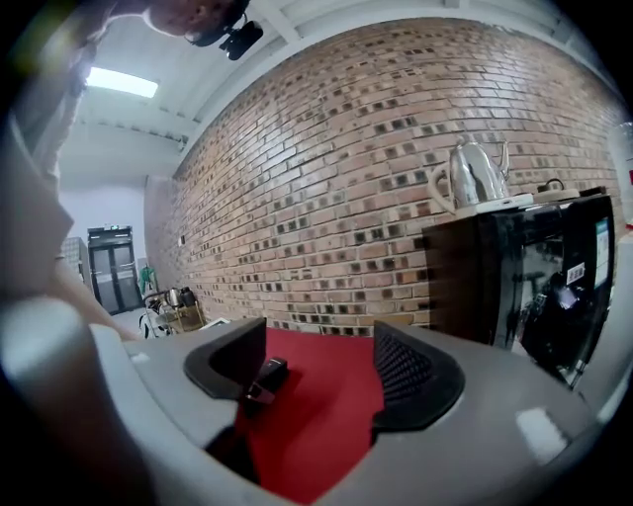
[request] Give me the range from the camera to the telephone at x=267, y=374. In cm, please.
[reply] 25.8 cm
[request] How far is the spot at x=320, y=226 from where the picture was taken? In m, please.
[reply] 0.640 m
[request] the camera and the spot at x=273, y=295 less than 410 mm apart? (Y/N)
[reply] N
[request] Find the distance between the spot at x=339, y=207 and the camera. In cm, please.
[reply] 59.4 cm
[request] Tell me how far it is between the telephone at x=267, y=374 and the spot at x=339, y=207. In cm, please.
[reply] 59.1 cm
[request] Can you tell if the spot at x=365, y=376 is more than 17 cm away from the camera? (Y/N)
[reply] Y
